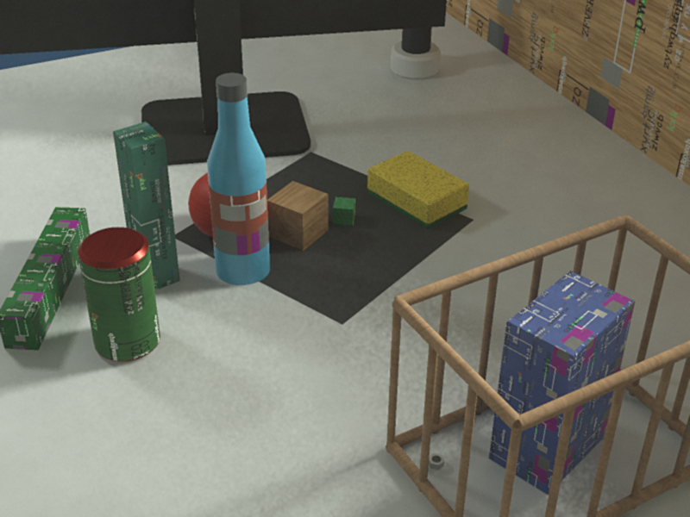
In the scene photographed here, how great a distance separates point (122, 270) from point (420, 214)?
0.396 m

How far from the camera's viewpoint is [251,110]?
1.425 m

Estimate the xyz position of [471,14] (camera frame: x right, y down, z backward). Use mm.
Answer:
(204, -395, -1665)

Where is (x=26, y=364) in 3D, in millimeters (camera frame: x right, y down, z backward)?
(-314, 105, -1014)

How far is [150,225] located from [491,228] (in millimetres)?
402

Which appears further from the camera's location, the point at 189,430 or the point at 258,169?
the point at 258,169

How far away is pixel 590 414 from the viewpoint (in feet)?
2.894

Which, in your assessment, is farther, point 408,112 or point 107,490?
point 408,112

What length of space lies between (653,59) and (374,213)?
1.338 ft

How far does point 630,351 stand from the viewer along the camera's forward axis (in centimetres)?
103.8

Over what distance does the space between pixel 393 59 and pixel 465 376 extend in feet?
2.841

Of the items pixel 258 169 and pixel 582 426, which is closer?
pixel 582 426

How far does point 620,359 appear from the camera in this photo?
883 mm

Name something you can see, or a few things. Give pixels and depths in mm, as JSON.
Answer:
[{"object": "cube", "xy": [343, 211], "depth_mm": 1204}]

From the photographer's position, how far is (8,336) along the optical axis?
102.2cm

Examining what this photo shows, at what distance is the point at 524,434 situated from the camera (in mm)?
870

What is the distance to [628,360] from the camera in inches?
40.42

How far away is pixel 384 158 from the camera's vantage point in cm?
134.2
